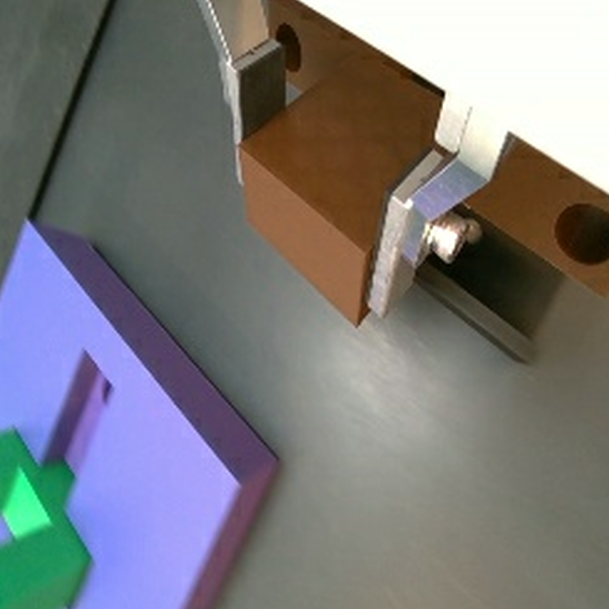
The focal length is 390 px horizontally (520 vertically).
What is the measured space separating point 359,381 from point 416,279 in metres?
0.069

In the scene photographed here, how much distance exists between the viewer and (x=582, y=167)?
0.062 m

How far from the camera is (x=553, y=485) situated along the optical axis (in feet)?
0.661

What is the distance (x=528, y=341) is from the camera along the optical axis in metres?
0.167

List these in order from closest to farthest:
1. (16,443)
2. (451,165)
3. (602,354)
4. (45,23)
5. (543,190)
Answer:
1. (451,165)
2. (543,190)
3. (602,354)
4. (16,443)
5. (45,23)

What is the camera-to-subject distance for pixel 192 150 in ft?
0.991

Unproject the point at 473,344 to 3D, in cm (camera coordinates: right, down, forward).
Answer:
(9.4, 1.7, 22.0)

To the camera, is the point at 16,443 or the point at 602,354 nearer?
the point at 602,354

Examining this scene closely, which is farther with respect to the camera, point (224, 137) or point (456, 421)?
point (224, 137)

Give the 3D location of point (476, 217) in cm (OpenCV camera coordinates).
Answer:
(9.7, -3.7, 22.1)

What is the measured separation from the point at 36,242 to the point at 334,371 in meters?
0.232

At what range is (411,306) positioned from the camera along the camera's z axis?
23.4cm

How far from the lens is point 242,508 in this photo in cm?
23.0

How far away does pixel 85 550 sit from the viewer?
244 mm

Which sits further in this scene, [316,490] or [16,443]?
[16,443]

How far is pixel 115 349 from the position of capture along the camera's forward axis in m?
0.246

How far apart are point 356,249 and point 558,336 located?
0.458ft

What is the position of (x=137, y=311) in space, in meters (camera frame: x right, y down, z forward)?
(-0.125, 0.004, 0.288)

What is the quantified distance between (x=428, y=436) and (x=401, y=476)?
0.024 meters

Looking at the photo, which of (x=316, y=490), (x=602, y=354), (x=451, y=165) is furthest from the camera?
(x=316, y=490)

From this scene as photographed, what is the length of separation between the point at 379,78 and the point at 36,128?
0.330 m

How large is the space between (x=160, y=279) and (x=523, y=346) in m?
0.251

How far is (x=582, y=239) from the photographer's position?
0.162 m
